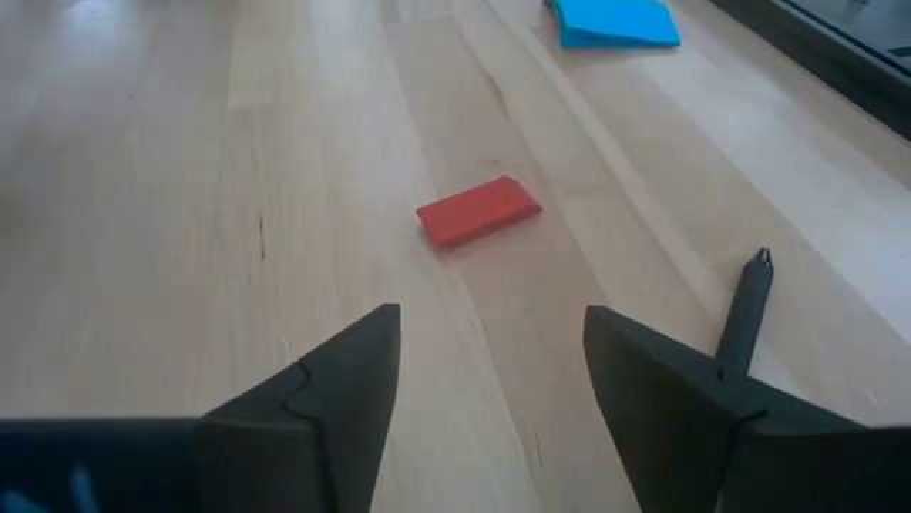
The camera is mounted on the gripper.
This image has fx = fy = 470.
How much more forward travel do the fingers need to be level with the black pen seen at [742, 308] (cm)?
5.0 cm
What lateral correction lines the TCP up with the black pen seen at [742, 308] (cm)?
9.1 cm to the right
